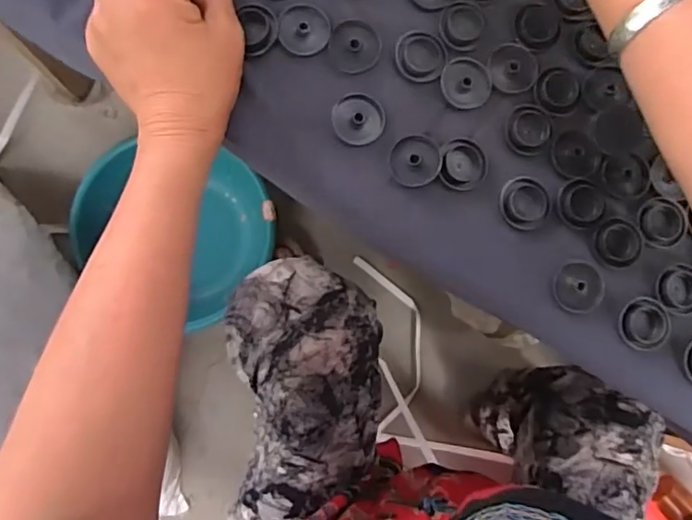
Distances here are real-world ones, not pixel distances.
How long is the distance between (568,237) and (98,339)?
28.8cm

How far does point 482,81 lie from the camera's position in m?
0.379

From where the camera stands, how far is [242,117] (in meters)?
0.357

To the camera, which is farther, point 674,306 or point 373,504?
point 373,504

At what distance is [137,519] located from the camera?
0.264m

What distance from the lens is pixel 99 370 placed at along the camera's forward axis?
266mm

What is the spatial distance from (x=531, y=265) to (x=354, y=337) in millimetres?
131

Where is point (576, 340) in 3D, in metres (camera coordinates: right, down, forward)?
(0.152, 0.053, 0.381)

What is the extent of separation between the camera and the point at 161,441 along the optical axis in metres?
0.294

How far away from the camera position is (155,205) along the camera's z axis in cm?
30.9

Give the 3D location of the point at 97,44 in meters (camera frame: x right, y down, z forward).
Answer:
(-0.143, -0.124, 0.328)

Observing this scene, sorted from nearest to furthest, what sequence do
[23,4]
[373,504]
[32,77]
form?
[23,4] → [373,504] → [32,77]

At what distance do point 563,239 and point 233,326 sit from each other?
253mm

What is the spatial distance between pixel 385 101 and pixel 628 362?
23.2 cm

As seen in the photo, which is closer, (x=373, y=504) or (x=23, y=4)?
(x=23, y=4)

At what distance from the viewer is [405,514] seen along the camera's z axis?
407mm

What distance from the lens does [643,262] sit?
1.265ft

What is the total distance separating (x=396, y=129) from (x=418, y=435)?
0.550 m

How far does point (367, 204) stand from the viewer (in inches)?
14.66

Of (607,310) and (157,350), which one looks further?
(607,310)

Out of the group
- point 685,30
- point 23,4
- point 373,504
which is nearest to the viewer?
point 685,30

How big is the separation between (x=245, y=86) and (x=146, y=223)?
0.113 metres

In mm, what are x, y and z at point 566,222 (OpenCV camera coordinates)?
(143, -25, 375)
